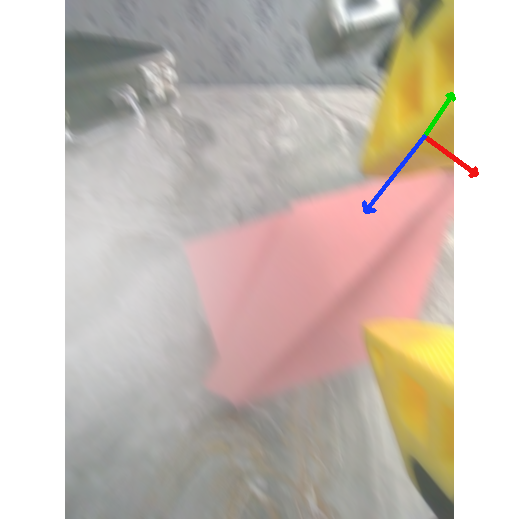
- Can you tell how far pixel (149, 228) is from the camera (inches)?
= 9.9
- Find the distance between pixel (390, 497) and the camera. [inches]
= 5.1
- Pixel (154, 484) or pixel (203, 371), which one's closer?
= pixel (154, 484)
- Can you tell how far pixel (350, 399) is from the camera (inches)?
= 6.3
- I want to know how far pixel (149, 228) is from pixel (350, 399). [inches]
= 7.4
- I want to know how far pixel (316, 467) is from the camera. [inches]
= 5.4
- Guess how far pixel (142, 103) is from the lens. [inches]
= 16.9
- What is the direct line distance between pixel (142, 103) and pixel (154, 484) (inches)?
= 17.3
